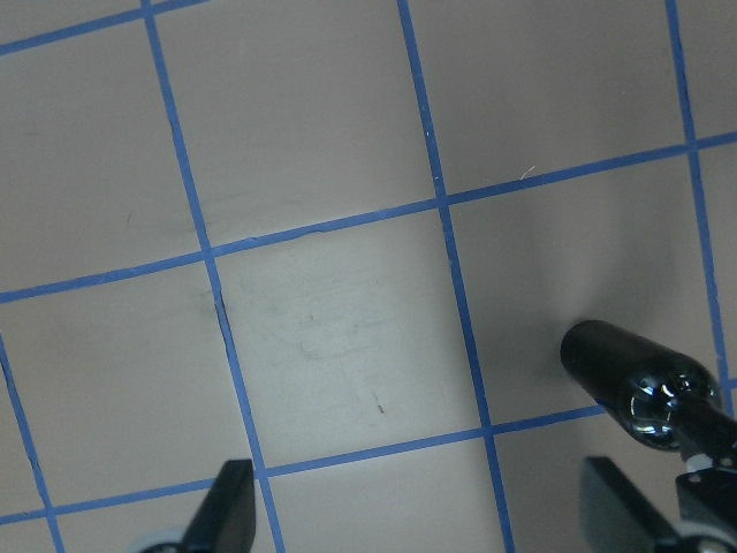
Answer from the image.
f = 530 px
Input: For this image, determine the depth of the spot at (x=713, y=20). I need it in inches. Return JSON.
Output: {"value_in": 19.3}
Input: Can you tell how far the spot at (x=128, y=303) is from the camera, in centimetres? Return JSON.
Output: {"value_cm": 54.6}
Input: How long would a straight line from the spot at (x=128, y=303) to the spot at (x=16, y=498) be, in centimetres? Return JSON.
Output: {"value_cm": 25.7}
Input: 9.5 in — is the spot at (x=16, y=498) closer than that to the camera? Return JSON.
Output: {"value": false}
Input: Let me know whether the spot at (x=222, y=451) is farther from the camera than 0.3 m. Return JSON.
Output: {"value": true}
